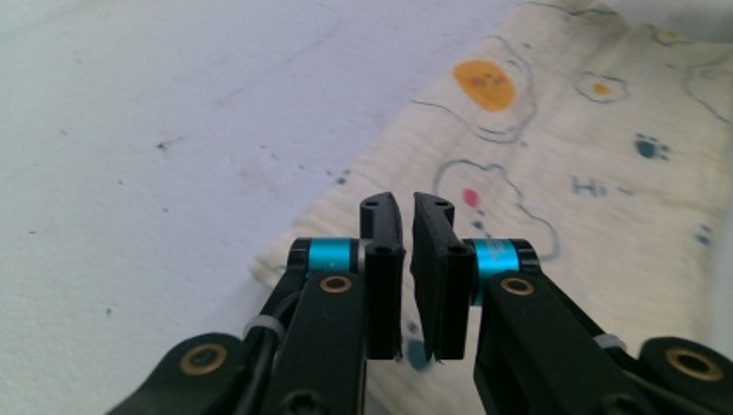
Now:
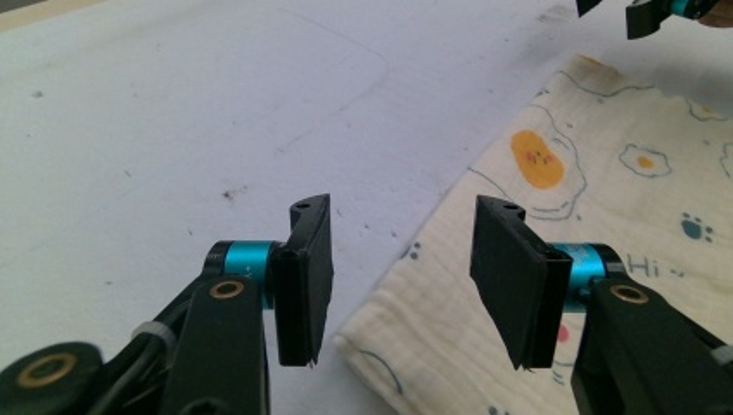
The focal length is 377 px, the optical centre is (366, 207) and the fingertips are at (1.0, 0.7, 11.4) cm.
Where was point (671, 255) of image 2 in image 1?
[621, 174]
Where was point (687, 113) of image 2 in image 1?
[651, 39]
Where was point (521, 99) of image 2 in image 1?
[476, 38]
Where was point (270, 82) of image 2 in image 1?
[217, 41]
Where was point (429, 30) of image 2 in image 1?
out of view
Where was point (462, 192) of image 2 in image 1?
[403, 119]
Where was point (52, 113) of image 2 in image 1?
out of view
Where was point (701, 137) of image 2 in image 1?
[664, 61]
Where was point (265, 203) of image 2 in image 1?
[199, 151]
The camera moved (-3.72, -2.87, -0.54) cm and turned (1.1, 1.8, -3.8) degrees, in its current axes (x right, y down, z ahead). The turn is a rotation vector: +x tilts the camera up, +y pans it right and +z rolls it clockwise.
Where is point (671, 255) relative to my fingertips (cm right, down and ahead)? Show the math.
Match in image 1: (621, 174)
Lens distortion: small
Without the rotation = (621, 174) rotated by (-1.1, -1.8, 3.8) degrees = (605, 198)
Disparity in x = 605 − 671 = -66 px
Pixels from centre = 605 − 366 = 239 px
Depth = (focal length × move right − pixels from centre × move ahead) / disparity = (377 × (-3.72) − 239 × (-0.54)) / (-66) = (-1402.44 − (-129.06)) / (-66) = -1273.38 / (-66) = 19.3 cm
Right of the camera ≈ 15.8 cm
Down from the camera ≈ 2.4 cm
Offset = (right, down, depth) − fingertips = (15.8, 2.4, 19.3) − (1.0, 0.7, 11.4) = (14.8, 1.7, 7.9) cm
Between the fingers? no
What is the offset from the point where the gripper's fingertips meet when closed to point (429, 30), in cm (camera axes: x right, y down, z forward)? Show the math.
Match in image 1: out of view, so can't triangulate
Depth by eye ≈ 32.3 cm
Right of the camera = (x − centre x) × depth / focal length = (429 − 366) × 32.3 / 377 = 5.4 cm
Down from the camera = (y − centre y) × depth / focal length = (30 − 207) × 32.3 / 377 = -15.2 cm
Offset = (right, down, depth) − fingertips = (5.4, -15.2, 32.3) − (1.0, 0.7, 11.4) = (4.4, -15.9, 20.9) cm
Between the fingers? no
